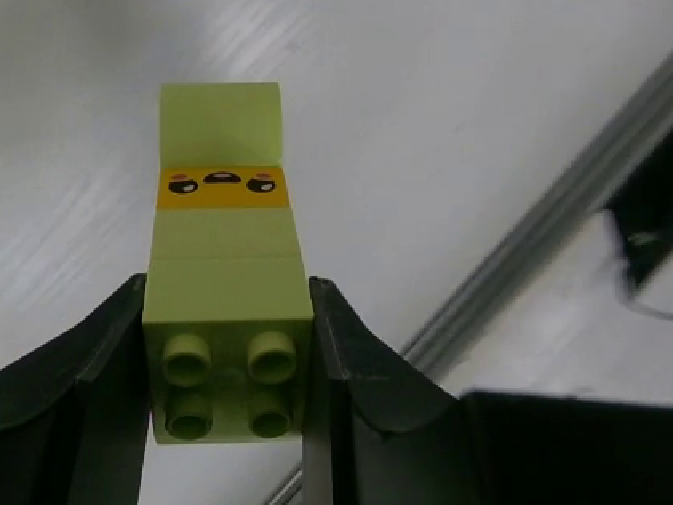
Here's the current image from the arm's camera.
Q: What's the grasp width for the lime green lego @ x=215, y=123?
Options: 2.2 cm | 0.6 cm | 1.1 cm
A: 2.2 cm
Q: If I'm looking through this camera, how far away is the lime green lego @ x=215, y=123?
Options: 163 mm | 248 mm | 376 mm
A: 163 mm
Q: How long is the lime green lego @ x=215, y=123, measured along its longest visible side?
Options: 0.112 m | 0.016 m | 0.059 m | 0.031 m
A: 0.031 m
